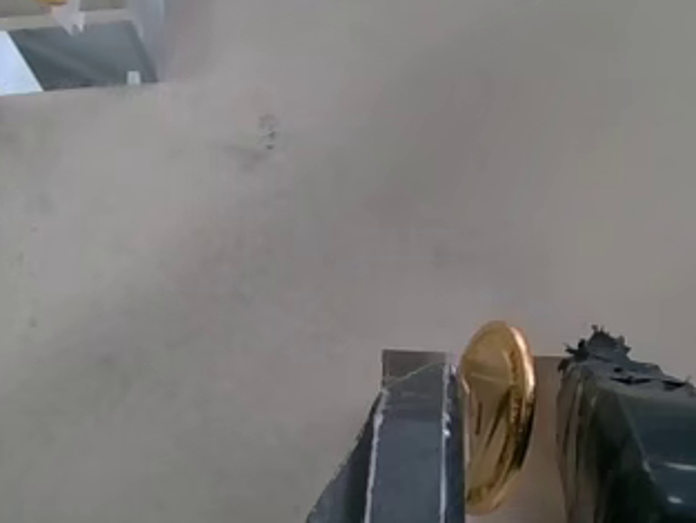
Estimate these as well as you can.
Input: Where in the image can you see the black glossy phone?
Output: Black glossy phone not visible
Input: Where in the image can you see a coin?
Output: (x=496, y=410)
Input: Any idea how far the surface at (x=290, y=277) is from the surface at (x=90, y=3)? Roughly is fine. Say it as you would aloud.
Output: Six centimetres
